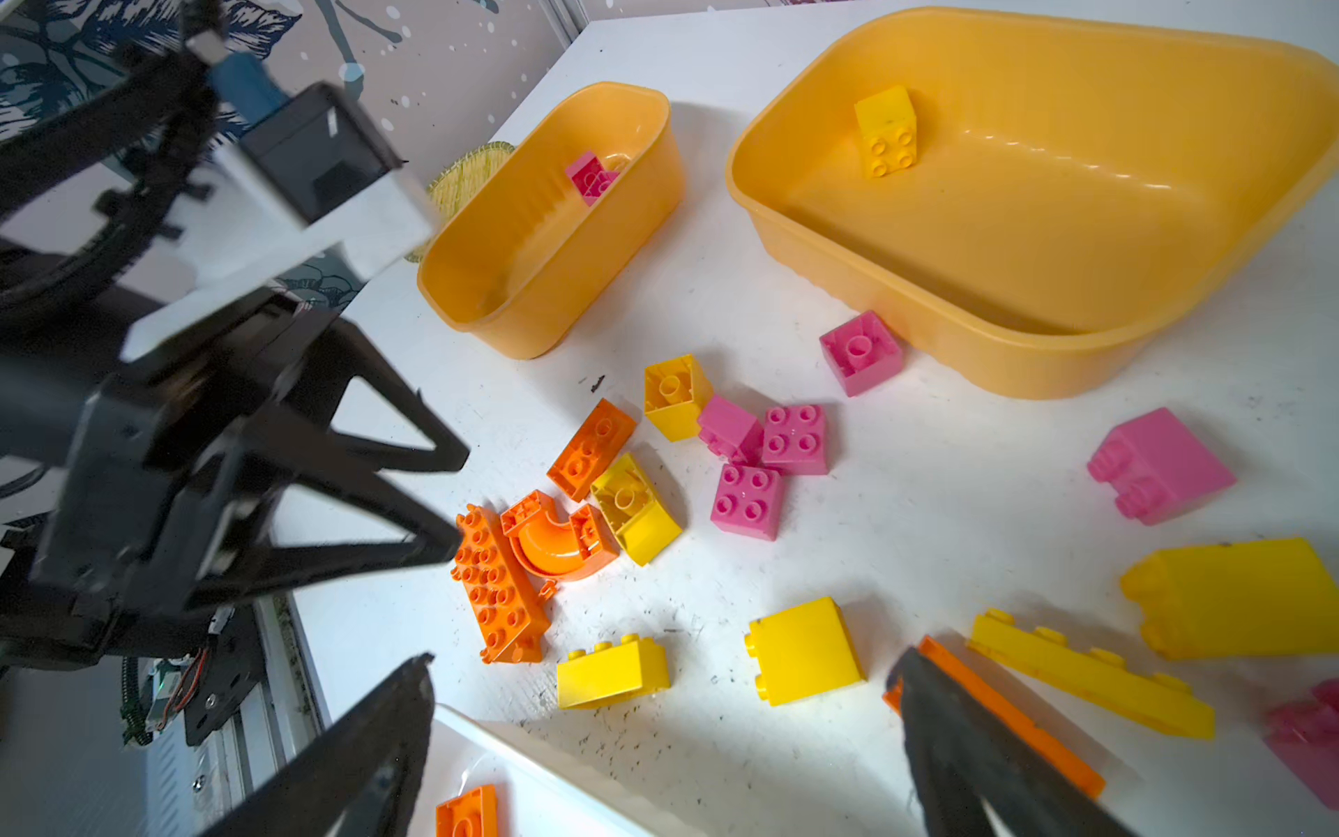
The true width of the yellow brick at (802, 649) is 39 mm.
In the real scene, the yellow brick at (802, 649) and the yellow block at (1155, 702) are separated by 111 mm, point to point.
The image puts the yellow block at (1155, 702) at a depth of 150 mm.
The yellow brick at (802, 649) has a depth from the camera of 198 mm.
